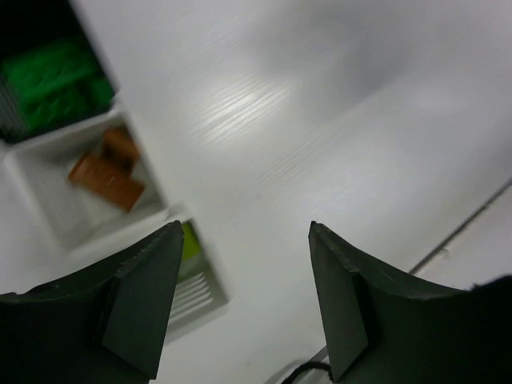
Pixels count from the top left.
If only the right half of the picture were blacked out, would the white bin at (56, 217) be mostly blacked out too?
no
If the picture stays fixed, which way must the frame move to put the white bin at (56, 217) in the centre, right or left?
left
